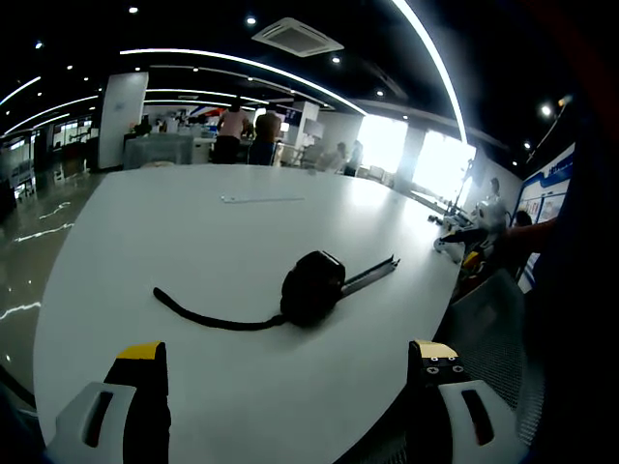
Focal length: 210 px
Does the camera see the case located at column 313, row 286 from a shorter distance than the spot at pixel column 380, row 146?
A: Yes
B: No
Answer:
A
Depth to the blade located at column 369, row 275, please.
A: 22.2 centimeters
B: 13.0 centimeters
C: 38.0 centimeters
Answer:
C
What is the distance between the camera and the spot at pixel column 249, row 74?
A: 769.5 centimeters
B: 364.0 centimeters
Answer:
B
What's the as-the-crow-flies distance from the blade located at column 369, row 275 to the case located at column 313, row 286?
A: 10.8 centimeters
B: 34.2 centimeters
C: 19.2 centimeters
Answer:
C
The spot at pixel column 433, row 112 vs the spot at pixel column 175, row 230: is the first one nearer the camera?
A: Yes
B: No
Answer:
B
Which of the spot at pixel column 399, row 394 and the spot at pixel column 297, row 115 is the camera farther from?
A: the spot at pixel column 399, row 394
B: the spot at pixel column 297, row 115
Answer:
B
